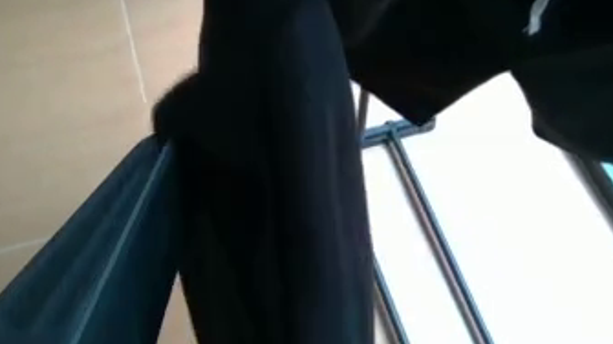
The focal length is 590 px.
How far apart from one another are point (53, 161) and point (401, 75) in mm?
960

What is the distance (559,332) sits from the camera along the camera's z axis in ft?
3.730

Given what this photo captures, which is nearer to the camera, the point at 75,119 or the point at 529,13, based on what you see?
the point at 529,13

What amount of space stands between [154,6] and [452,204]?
2.943 feet

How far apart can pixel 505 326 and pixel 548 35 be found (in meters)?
0.777

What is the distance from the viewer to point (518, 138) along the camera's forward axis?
4.468 ft

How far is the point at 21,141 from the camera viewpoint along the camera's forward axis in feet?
4.439

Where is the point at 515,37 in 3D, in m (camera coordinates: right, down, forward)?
(0.201, -0.129, 0.544)

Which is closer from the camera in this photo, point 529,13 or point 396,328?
point 529,13

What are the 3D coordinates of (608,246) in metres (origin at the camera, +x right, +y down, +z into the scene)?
(0.662, 0.163, 1.220)

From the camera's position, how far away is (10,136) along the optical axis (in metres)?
1.361

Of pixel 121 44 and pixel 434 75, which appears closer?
pixel 434 75

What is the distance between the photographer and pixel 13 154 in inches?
52.66

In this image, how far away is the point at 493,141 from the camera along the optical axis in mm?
1362

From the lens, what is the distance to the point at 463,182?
1315 millimetres

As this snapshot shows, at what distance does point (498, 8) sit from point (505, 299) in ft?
2.660

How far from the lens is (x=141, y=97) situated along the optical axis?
1404mm

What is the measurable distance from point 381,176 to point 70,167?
0.670 metres

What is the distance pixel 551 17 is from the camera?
0.516m

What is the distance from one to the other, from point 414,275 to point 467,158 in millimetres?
322

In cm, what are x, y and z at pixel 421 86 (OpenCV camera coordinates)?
(12.5, -9.0, 61.8)
